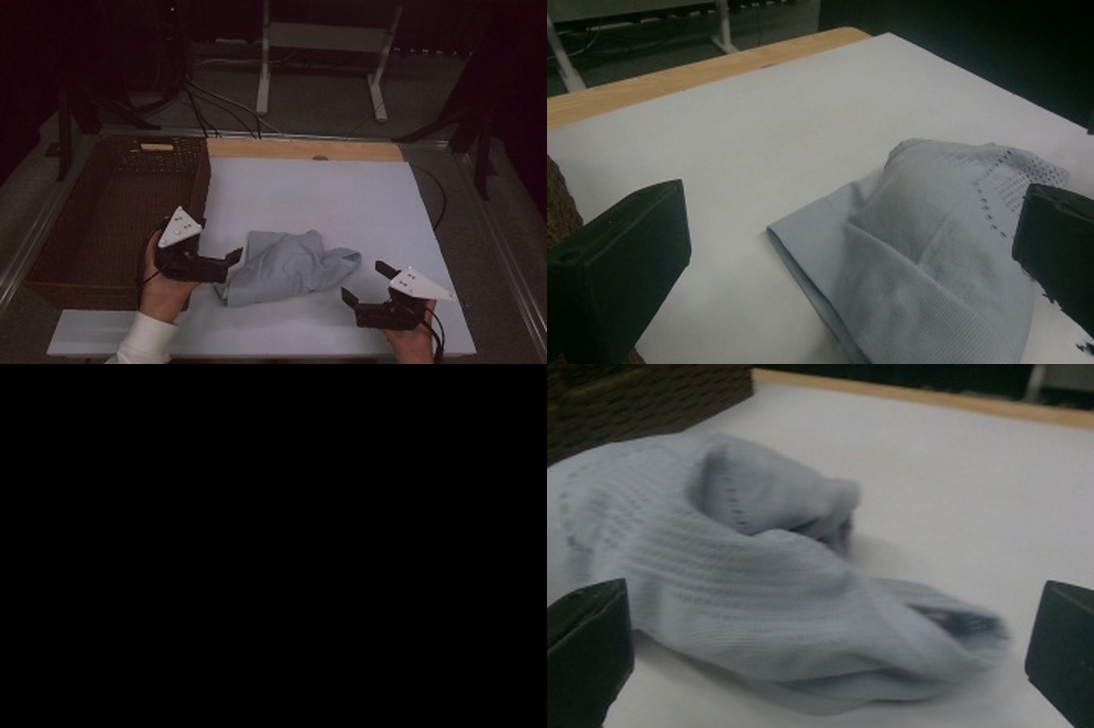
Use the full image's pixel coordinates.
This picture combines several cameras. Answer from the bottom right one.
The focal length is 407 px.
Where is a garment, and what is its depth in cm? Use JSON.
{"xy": [719, 574], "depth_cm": 14.1}
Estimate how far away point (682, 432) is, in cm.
43.4
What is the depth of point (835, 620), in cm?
15.1
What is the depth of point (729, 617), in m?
0.14
